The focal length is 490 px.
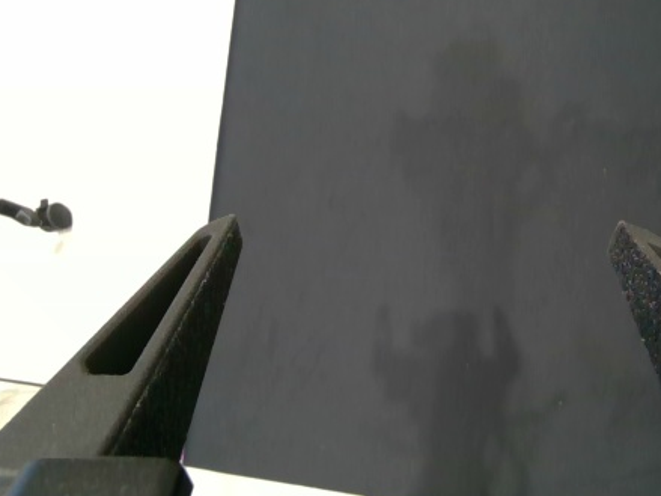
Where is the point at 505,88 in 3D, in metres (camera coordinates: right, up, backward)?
(0.168, 0.153, -0.452)

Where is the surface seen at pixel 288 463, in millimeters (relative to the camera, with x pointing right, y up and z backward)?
(-39, -207, -476)

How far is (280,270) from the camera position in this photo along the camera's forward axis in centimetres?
49.5

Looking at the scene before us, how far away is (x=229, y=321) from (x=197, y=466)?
146 millimetres

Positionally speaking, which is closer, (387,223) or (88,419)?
(88,419)

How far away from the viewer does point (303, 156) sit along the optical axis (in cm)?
49.9

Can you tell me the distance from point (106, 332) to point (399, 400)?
398 millimetres

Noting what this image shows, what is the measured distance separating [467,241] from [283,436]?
257 millimetres

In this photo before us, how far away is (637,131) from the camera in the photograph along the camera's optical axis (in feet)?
1.368

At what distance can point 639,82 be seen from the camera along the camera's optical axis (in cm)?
42.0

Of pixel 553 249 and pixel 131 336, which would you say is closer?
pixel 131 336

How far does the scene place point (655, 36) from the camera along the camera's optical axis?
420 millimetres

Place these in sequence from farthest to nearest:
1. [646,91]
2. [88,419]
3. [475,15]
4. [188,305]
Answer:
[475,15], [646,91], [188,305], [88,419]

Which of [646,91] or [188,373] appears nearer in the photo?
[188,373]

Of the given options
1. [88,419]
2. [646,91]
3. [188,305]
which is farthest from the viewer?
[646,91]

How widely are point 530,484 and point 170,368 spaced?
0.434 metres

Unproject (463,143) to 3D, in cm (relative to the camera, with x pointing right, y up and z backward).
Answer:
(12.8, 10.0, -45.8)

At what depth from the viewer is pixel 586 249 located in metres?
0.420

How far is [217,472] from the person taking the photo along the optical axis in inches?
19.33

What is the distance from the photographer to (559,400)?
41.6 centimetres

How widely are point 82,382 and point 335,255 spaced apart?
0.404 m

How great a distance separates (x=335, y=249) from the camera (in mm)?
482

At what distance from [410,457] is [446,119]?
0.321 meters
